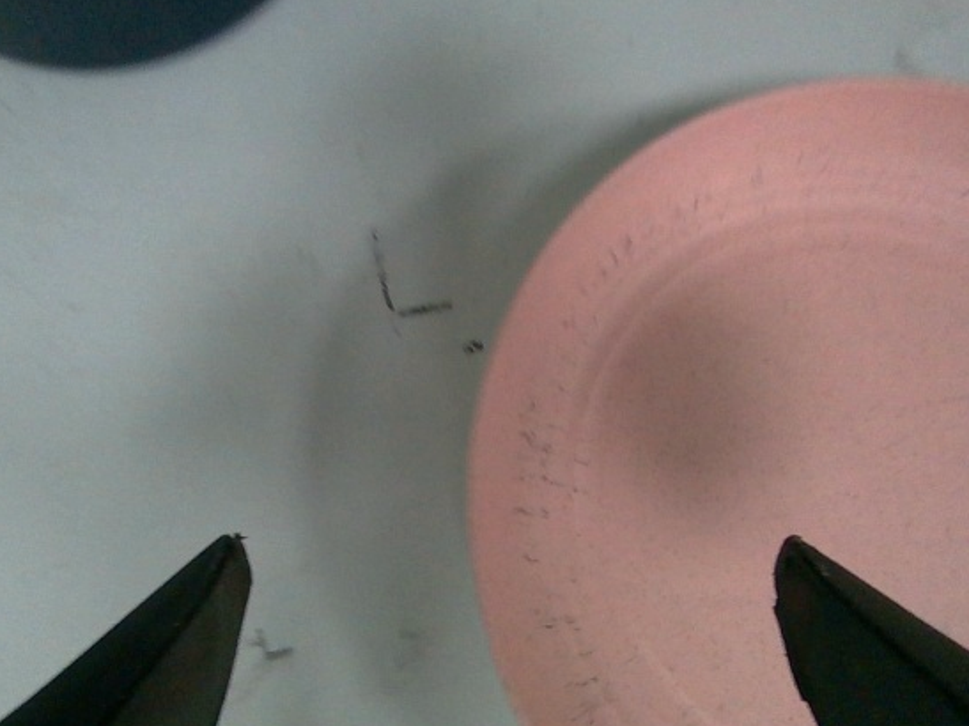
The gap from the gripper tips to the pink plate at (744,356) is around 0.14 m.
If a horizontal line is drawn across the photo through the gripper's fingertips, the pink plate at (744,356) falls above it.
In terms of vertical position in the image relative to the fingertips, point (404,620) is further down.
